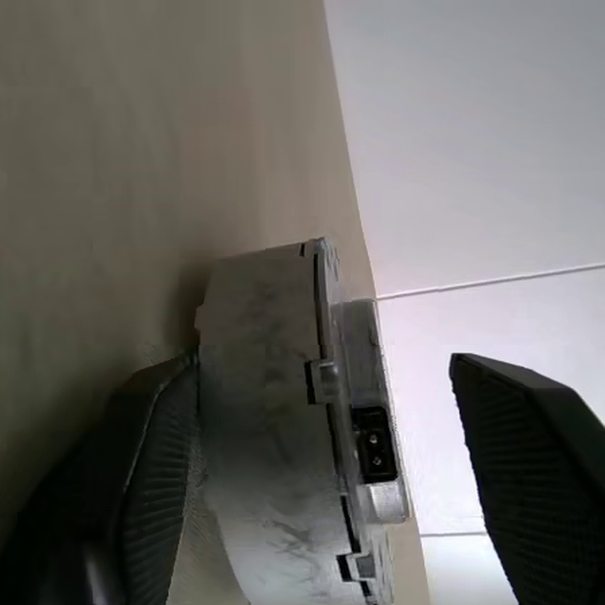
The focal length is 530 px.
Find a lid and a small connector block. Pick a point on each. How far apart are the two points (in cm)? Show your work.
Lid: at (251, 443), depth ≈ 10.2 cm
Small connector block: at (372, 452), depth ≈ 10.6 cm
Gap across the image ≈ 2.4 cm
Depth gap = 10.6 - 10.2 = 0.4 cm
Distance = sqrt(gap across the image^2 + depth gap^2) = sqrt(2.4^2 + 0.4^2) = 2.4 cm
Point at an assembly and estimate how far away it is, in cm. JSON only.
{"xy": [287, 458], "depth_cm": 10.0}
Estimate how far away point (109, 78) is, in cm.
10.1
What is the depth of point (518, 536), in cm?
7.7
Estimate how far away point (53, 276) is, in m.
0.081
